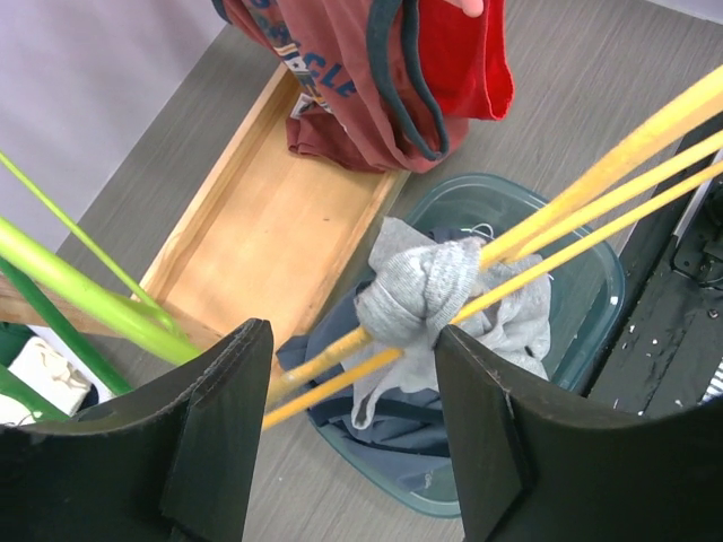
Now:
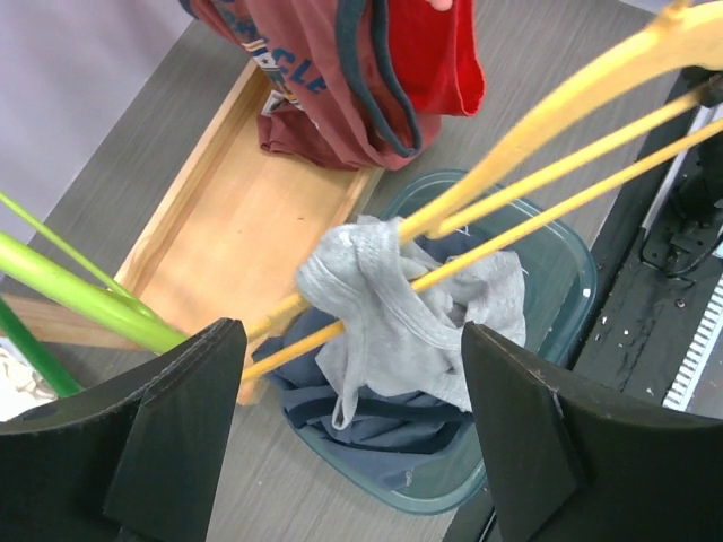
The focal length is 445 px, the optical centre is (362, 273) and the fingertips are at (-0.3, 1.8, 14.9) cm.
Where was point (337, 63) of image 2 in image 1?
[367, 68]
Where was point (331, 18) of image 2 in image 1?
[363, 24]
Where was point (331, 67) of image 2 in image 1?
[361, 71]
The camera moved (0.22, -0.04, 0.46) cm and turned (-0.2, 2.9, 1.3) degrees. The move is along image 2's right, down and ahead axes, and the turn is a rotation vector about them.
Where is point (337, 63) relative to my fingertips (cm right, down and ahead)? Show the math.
Same point in image 1: (367, 68)
Lens distortion: small
Without the rotation = (367, 68) rotated by (0.2, -2.9, -1.3) degrees = (340, 66)
Disparity in x = 340 − 337 = 3 px, too small to triangulate
Depth ≈ 33.7 cm
Right of the camera = (x − centre x) × depth ÷ focal length = (337 − 362) × 33.7 ÷ 445 = -1.9 cm
Down from the camera = (y − centre y) × depth ÷ focal length = (63 − 273) × 33.7 ÷ 445 = -15.9 cm
From the fingertips = (right, down, depth) − fingertips = (-1.9, -15.9, 33.7) − (-0.3, 1.8, 14.9) = (-1.6, -17.7, 18.8) cm
Between the fingers? no
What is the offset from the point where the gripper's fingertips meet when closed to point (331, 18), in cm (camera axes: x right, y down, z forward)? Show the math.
Same point in image 1: (363, 24)
Lens distortion: small
Without the rotation = (363, 24) rotated by (0.2, -2.9, -1.3) degrees = (335, 22)
Disparity in x = 335 − 331 = 4 px, too small to triangulate
Depth ≈ 28.6 cm
Right of the camera ≈ -2.0 cm
Down from the camera ≈ -16.6 cm
From the fingertips = (right, down, depth) − fingertips = (-2.0, -16.6, 28.6) − (-0.3, 1.8, 14.9) = (-1.7, -18.4, 13.7) cm
Between the fingers? no
